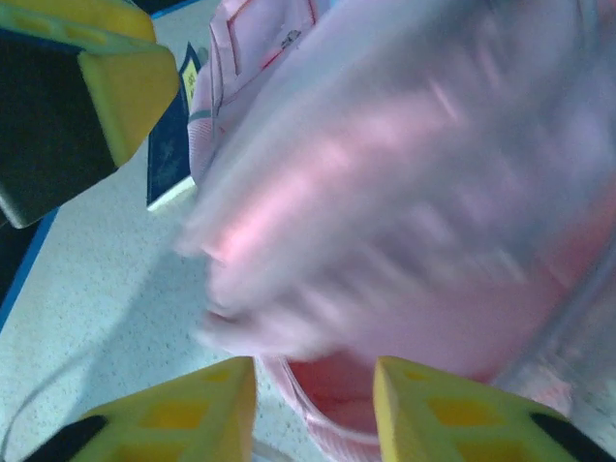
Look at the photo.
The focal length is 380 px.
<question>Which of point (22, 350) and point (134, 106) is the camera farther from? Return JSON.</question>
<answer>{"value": "point (22, 350)"}</answer>
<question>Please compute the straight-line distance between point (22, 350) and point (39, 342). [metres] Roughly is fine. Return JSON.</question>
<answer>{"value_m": 0.04}</answer>
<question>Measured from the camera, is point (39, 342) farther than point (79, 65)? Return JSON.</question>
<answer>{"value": true}</answer>
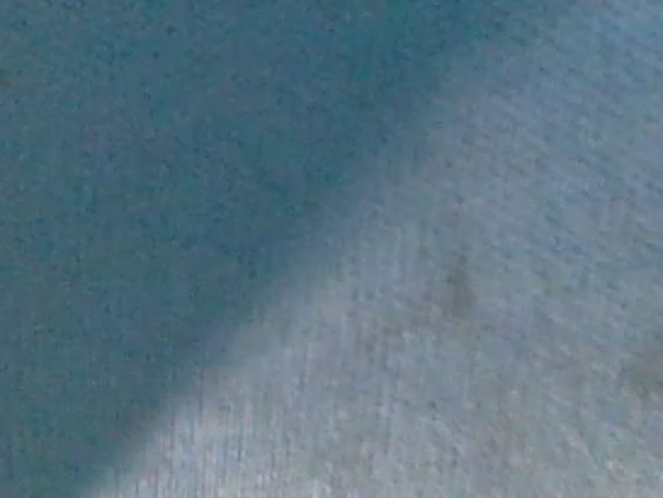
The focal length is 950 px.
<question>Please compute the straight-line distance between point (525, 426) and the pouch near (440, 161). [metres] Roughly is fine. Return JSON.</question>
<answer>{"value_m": 0.02}</answer>
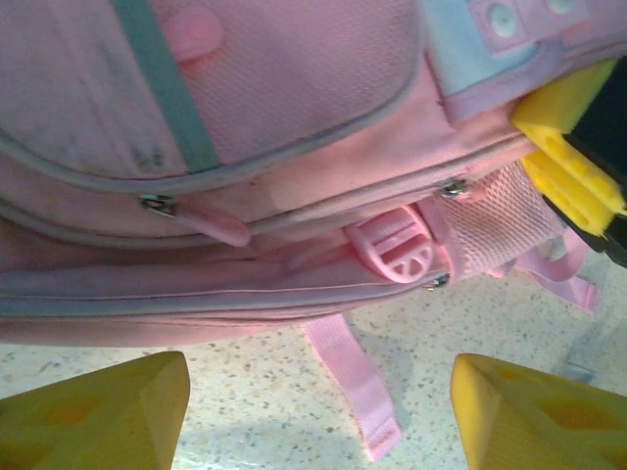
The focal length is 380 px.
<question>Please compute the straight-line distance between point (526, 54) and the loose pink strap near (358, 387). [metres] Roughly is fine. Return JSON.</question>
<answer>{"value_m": 0.19}</answer>
